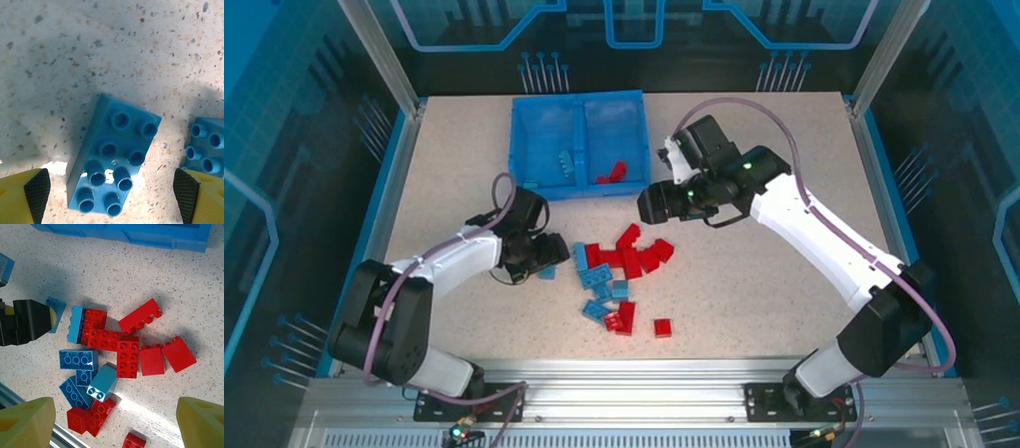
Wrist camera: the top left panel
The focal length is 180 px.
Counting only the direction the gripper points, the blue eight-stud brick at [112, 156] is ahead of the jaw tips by 0.8 cm.
